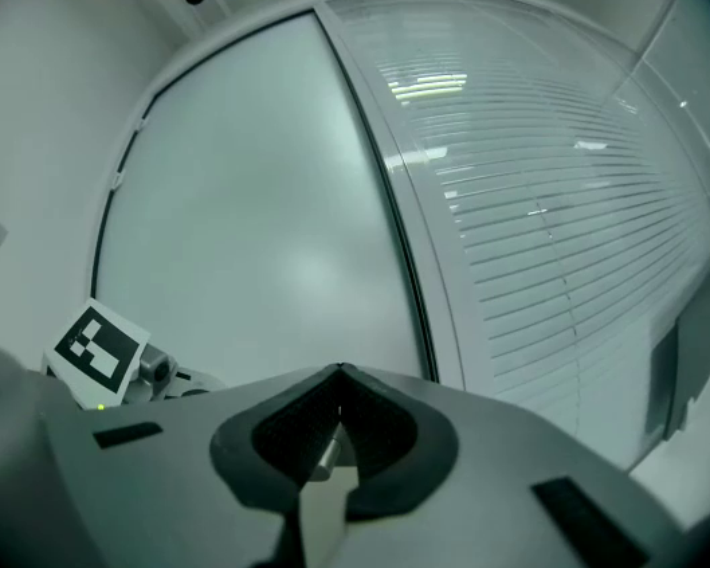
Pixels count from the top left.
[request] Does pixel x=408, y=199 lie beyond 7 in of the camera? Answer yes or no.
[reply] Yes
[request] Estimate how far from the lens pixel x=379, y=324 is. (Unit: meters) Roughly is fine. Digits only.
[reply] 0.23
